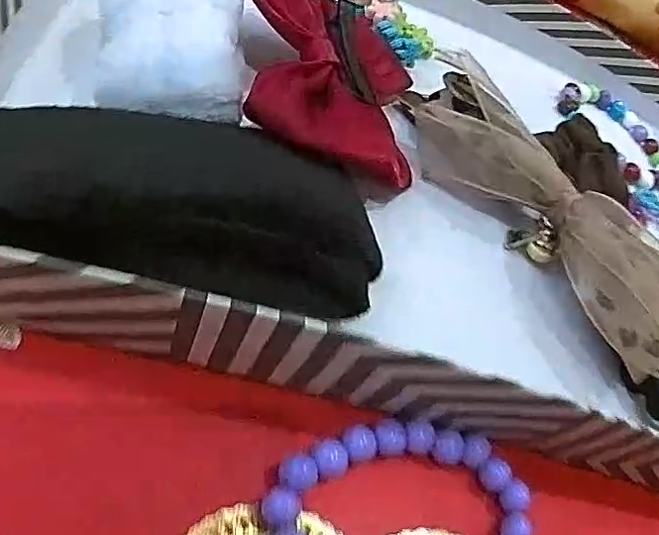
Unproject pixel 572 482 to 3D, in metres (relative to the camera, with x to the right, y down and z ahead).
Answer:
(0.080, 0.061, 0.176)

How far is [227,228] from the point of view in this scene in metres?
0.15

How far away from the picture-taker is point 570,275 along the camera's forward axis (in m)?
0.20

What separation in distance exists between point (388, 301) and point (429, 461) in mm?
48

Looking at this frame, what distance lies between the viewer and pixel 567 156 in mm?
233

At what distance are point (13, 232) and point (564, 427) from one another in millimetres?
144

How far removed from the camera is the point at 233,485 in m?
0.14

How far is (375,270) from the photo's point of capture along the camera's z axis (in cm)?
17.1

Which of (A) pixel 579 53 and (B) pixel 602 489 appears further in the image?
(A) pixel 579 53

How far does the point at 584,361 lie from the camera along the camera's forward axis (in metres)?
0.20

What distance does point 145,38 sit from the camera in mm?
164

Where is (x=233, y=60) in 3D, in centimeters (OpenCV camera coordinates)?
(-2.4, -6.0, 16.9)

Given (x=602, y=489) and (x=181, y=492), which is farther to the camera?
(x=602, y=489)

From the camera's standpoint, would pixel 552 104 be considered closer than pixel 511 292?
No

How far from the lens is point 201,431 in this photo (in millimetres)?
145

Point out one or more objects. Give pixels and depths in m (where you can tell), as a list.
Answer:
- striped box (313, 352): 0.134 m
- purple bead bracelet (412, 524)
- black folded cloth (165, 212): 0.141 m
- red bow (319, 73): 0.186 m

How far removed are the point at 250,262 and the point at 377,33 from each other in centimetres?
12.8
